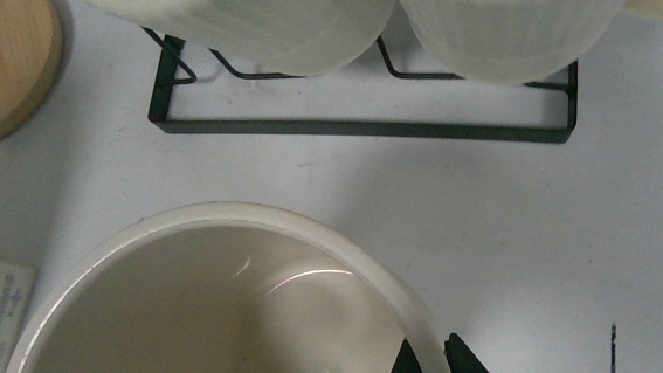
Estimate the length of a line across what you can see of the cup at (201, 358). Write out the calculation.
Physical span ~ 8.4 cm
Endpoints: (12, 358), (443, 358)
Apparent span = 443 - 12 = 431 px
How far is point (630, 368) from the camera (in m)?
0.199
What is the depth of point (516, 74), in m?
0.155
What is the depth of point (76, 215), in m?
0.264
